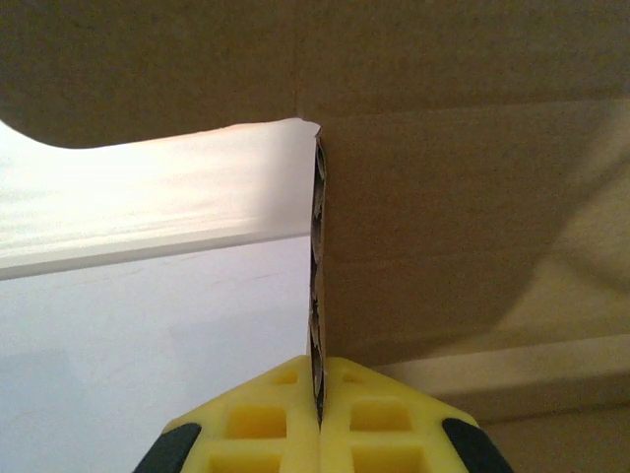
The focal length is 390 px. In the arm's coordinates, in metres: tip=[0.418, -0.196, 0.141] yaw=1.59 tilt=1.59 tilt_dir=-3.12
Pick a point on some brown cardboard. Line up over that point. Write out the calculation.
Brown cardboard: pixel (467, 115)
Where the gripper would land: (322, 380)
Offset right in the picture ≈ 0.028 m
Offset up in the picture ≈ 0.007 m
Picture right, in the arm's axes = (cos(yaw), sin(yaw)) = (cos(1.59), sin(1.59)) = (-0.019, 1.000)
Picture up, in the arm's axes = (-sin(yaw), cos(yaw)) = (-1.000, -0.019)
Move = offset right × picture right + offset up × picture up = 0.028 × (-0.019, 1.000) + 0.007 × (-1.000, -0.019) = (-0.008, 0.028) m
Target = tip + move = (0.418, -0.196) + (-0.008, 0.028) = (0.410, -0.168) m
Distance to move = √((-0.008)² + 0.028²) = 0.029 m
Lined up already (within 0.02 m)? 0.029 ≥ 0.02, so no
